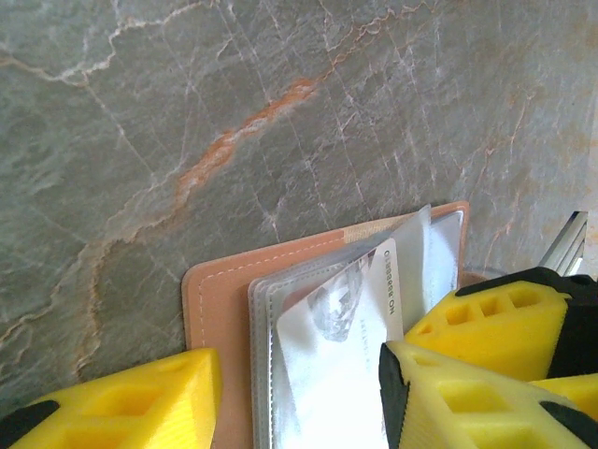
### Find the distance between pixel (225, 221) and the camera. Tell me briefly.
Close to 9.4 cm.

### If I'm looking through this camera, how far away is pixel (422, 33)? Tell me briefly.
Maybe 14.7 cm.

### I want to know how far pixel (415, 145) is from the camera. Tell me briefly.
The camera is 15.6 cm from pixel (415, 145).

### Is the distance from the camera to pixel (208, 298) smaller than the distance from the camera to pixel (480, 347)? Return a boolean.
True

